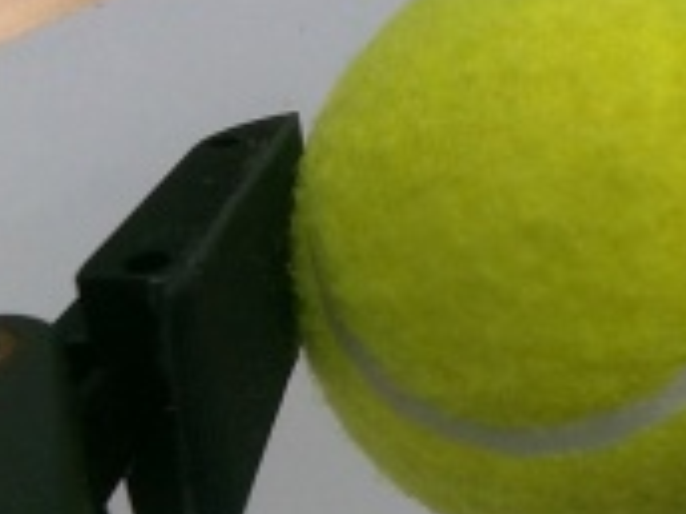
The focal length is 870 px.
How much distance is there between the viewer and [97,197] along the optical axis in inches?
10.40

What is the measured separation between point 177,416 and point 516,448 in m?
0.031

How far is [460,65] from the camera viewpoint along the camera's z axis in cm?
6.5

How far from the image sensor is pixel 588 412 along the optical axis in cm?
6.2

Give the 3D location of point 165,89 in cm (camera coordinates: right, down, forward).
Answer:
(-5.3, -5.2, 28.6)

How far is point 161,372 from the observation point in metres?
0.079

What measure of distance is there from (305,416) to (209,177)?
0.139 meters

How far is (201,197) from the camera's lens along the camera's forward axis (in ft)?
0.292

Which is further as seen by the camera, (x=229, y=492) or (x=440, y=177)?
(x=229, y=492)

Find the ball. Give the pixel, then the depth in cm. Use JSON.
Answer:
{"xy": [612, 241], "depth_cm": 5.8}

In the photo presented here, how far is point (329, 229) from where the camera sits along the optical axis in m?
0.073

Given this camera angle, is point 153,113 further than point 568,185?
Yes

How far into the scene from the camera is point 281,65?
291 mm

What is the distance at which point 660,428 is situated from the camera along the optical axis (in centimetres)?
6.1

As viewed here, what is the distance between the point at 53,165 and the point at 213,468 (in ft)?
0.677

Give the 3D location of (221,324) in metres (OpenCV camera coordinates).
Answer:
(-0.010, 0.006, 0.083)
